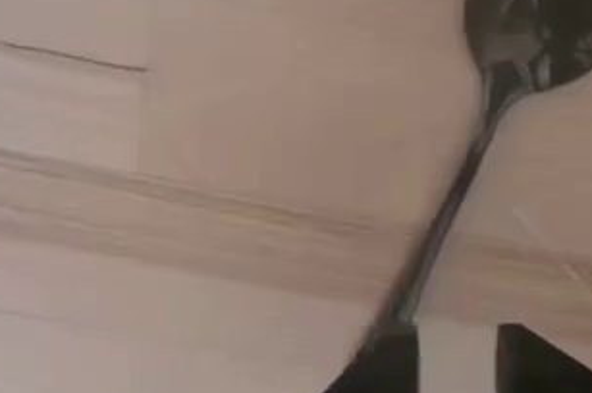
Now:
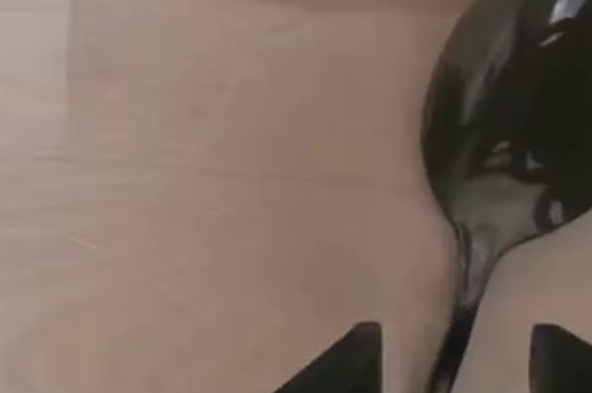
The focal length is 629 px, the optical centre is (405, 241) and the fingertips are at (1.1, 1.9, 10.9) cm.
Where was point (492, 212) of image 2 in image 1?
[510, 65]
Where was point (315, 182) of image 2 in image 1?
[382, 30]
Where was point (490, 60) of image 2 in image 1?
out of view
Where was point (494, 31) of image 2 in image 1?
out of view
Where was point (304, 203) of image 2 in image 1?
[373, 45]
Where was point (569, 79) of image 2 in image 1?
out of view
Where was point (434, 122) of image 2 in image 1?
out of view
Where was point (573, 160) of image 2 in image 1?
[575, 36]
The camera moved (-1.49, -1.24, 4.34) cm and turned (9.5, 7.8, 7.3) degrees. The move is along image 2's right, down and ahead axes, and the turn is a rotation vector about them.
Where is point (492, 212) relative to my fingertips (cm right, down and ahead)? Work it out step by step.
Match in image 1: (510, 65)
Lens distortion: small
Without the rotation = (510, 65) rotated by (-9.5, -7.8, -7.3) degrees = (406, 169)
Disparity in x = 406 − 492 = -86 px
Pixels from centre = 406 − 405 = 1 px
Depth = (focal length × move right − pixels from centre × move ahead) ÷ disparity = (629 × (-1.49) − 1 × 4.34) ÷ (-86) = (-937.21 − 4.34) ÷ (-86) = -941.55 ÷ (-86) = 10.9 cm
Right of the camera = (x − centre x) × depth ÷ focal length = (492 − 405) × 10.9 ÷ 629 = 1.5 cm
Down from the camera = (y − centre y) × depth ÷ focal length = (212 − 241) × 10.9 ÷ 629 = -0.5 cm
From the fingertips = (right, down, depth) − fingertips = (1.5, -0.5, 10.9) − (1.1, 1.9, 10.9) = (0.4, -2.4, 0.0) cm
Would the fingertips close on that exact spot? no
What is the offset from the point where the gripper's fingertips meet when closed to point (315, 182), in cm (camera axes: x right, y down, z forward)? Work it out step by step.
Match in image 1: (382, 30)
Lens distortion: small
Without the rotation = (382, 30) rotated by (-9.5, -7.8, -7.3) degrees = (278, 148)
Disparity in x = 278 − 315 = -37 px
Pixels from centre = 278 − 405 = -127 px
Depth = (focal length × move right − pixels from centre × move ahead) ÷ disparity = (629 × (-1.49) − (-127) × 4.34) ÷ (-37) = (-937.21 − (-551.18)) ÷ (-37) = -386.03 ÷ (-37) = 10.4 cm
Right of the camera = (x − centre x) × depth ÷ focal length = (315 − 405) × 10.4 ÷ 629 = -1.5 cm
Down from the camera = (y − centre y) × depth ÷ focal length = (182 − 241) × 10.4 ÷ 629 = -1.0 cm
From the fingertips = (right, down, depth) − fingertips = (-1.5, -1.0, 10.4) − (1.1, 1.9, 10.9) = (-2.6, -2.9, -0.5) cm
Would the fingertips close on that exact spot? no
